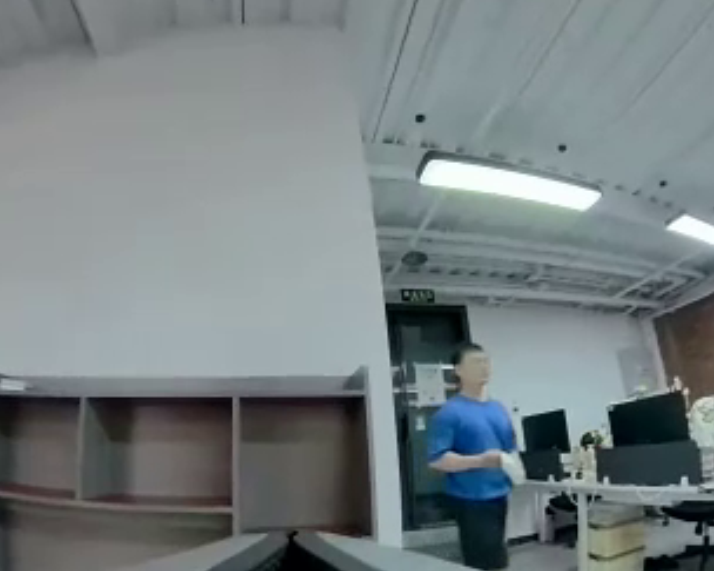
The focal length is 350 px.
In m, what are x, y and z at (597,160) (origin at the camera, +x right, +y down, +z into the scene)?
(1.753, -0.948, 2.420)

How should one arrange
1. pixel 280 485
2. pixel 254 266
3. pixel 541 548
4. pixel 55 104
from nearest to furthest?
pixel 280 485
pixel 254 266
pixel 55 104
pixel 541 548

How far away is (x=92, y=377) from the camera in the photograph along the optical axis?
64.8 cm

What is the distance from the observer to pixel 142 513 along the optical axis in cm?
54.4

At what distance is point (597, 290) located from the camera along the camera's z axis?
168.50 inches

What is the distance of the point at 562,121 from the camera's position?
2.114 meters

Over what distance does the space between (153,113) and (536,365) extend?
171.56 inches

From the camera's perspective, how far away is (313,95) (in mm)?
1228

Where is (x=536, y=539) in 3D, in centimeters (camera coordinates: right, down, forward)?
(209.0, 263.2, 314.0)

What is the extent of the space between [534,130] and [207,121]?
1.998 m

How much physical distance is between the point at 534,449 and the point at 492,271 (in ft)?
6.290

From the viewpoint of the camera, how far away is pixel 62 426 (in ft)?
1.912

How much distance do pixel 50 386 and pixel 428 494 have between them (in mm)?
3588

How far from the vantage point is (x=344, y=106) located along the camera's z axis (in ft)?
4.016

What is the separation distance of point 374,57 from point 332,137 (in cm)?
90.8

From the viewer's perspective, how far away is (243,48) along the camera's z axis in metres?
1.322

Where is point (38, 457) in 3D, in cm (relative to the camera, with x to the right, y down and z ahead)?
(-71.0, 36.1, 53.8)

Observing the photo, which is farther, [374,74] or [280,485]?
[374,74]

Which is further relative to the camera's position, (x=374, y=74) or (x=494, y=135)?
(x=494, y=135)

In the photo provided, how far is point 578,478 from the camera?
2.364 m

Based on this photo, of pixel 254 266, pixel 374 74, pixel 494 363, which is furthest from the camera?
pixel 494 363

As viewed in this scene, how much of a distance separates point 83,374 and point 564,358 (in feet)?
15.829
